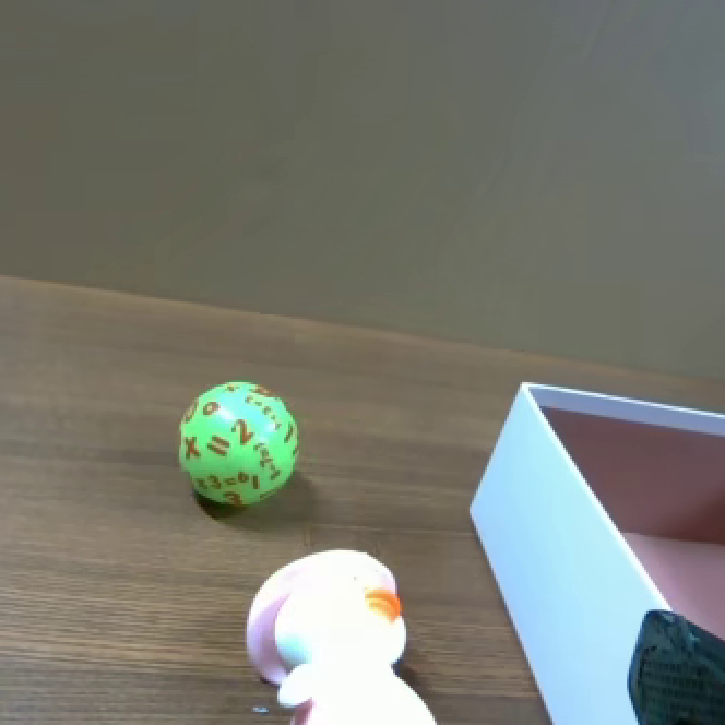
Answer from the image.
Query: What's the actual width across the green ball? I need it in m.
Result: 0.060 metres.
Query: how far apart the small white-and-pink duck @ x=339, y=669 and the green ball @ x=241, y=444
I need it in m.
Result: 0.130 metres.
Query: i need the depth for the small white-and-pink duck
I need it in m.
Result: 0.254 metres.
